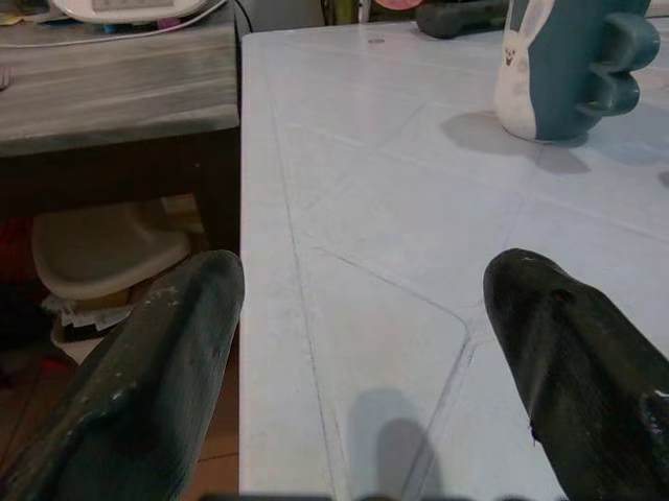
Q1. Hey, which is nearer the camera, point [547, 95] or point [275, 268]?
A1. Point [275, 268].

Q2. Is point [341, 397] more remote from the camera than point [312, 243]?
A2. No.

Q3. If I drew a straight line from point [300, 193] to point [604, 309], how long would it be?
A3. 201 mm.

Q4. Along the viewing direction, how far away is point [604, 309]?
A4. 69 mm.

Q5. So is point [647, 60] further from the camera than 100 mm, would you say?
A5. Yes.

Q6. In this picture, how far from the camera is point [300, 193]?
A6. 254 mm.

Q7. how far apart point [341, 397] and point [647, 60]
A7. 231 mm.

